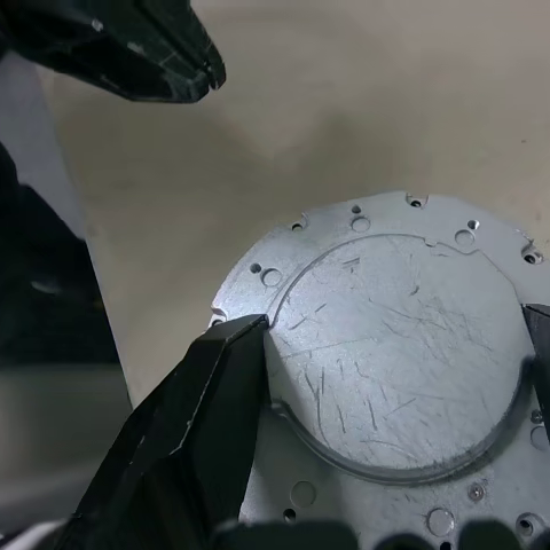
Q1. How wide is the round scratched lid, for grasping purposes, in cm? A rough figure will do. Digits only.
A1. 7

